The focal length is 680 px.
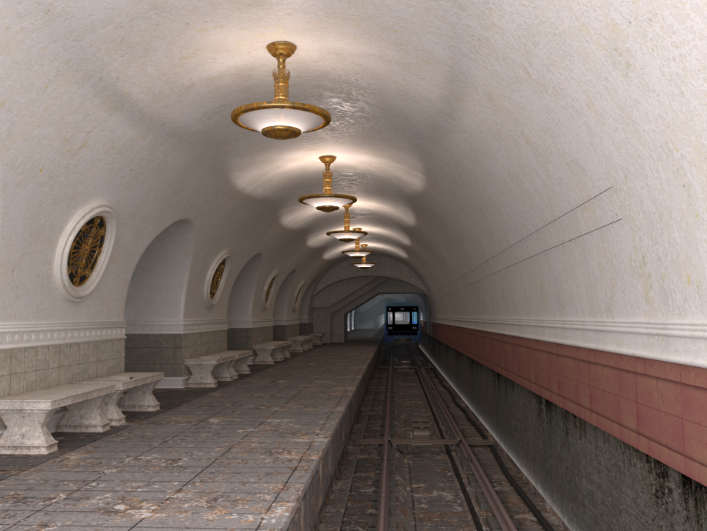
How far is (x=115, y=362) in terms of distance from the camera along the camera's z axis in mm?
9331

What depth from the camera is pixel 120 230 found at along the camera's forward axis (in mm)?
8894

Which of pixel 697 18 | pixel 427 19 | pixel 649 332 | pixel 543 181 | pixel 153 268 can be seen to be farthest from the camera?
pixel 153 268

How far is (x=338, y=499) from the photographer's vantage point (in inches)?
339

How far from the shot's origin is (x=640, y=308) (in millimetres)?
4860

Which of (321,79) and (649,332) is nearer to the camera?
(649,332)

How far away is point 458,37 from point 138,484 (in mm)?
4324

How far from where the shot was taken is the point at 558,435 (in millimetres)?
7811

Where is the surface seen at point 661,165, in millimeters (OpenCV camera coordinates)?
(1819, -594, 4048)

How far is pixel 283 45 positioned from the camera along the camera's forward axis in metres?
6.80

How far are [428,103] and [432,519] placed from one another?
191 inches

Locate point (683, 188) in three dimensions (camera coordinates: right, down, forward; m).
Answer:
(1.86, -0.43, 3.87)

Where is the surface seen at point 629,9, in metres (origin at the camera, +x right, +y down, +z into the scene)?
(1.42, -1.32, 3.52)

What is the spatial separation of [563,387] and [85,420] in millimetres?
5245

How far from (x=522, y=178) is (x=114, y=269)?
17.9 ft

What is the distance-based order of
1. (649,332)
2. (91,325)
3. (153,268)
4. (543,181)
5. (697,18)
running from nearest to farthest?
(697,18), (649,332), (543,181), (91,325), (153,268)

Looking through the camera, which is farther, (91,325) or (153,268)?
(153,268)

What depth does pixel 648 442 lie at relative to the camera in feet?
15.7

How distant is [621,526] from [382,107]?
531 cm

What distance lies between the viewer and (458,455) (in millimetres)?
11088

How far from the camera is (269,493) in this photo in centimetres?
492

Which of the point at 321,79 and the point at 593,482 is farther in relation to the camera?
the point at 321,79

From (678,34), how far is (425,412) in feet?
48.3
